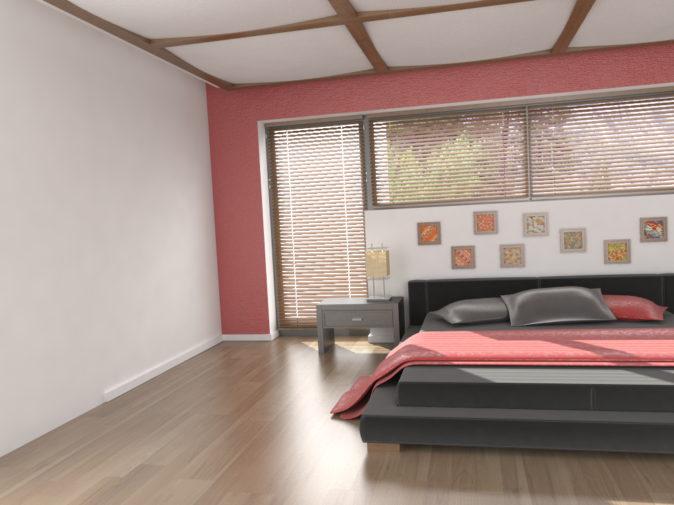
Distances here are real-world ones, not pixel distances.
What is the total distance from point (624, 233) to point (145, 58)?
4.09 m

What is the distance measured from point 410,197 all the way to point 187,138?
2091mm

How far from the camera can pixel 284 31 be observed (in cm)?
374

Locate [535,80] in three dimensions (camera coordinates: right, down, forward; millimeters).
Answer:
(1681, -1458, 4944)

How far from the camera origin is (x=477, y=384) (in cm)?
286

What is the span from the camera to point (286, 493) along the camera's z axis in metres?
2.47

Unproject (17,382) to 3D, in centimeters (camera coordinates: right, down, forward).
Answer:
(-173, 71, 317)

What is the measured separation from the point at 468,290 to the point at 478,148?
4.39ft

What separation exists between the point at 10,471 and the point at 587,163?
4.74m

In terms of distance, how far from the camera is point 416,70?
496cm

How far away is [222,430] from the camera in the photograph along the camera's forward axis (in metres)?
3.26

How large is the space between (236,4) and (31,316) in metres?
2.07

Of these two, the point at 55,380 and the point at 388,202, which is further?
the point at 388,202

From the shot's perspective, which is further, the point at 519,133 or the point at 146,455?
the point at 519,133

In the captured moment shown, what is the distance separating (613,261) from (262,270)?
309cm

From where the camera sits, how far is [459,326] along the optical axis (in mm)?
4280

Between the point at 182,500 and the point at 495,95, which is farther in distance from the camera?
the point at 495,95

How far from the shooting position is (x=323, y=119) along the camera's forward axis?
5.53 m

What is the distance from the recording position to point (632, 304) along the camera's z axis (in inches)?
164

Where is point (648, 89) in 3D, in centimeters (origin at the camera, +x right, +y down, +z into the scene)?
(261, -137, 490)

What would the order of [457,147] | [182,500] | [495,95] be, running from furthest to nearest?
[457,147] → [495,95] → [182,500]

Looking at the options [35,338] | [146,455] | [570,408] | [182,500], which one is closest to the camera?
[182,500]

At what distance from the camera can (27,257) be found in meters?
3.28
